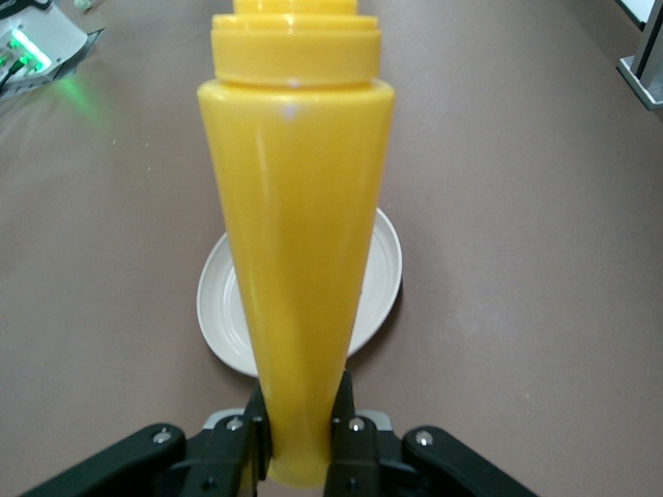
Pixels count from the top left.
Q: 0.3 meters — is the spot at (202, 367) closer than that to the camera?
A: no
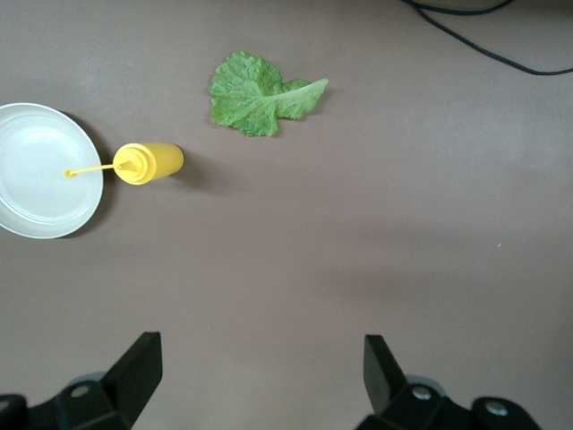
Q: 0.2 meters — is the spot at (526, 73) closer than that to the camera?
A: no
